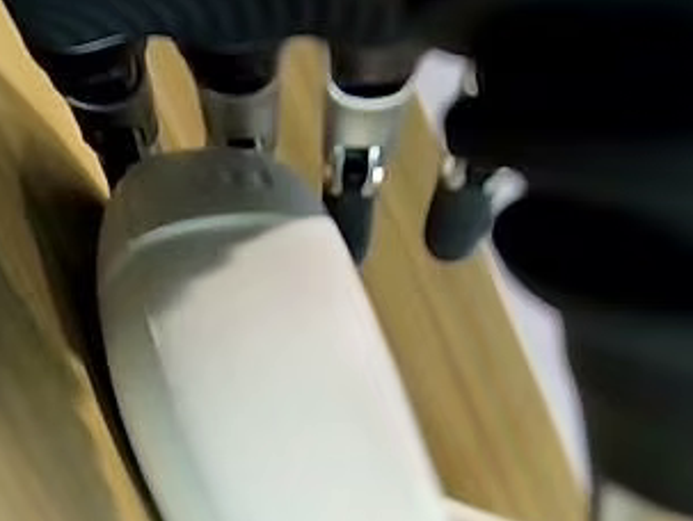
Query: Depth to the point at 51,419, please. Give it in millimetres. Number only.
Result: 90
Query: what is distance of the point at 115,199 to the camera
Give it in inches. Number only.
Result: 4.6
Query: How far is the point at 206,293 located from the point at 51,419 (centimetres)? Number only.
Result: 2.6
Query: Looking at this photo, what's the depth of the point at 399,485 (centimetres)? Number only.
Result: 9.3
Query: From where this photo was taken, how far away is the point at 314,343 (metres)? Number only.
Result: 0.097
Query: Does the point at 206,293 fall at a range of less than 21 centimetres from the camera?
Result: yes
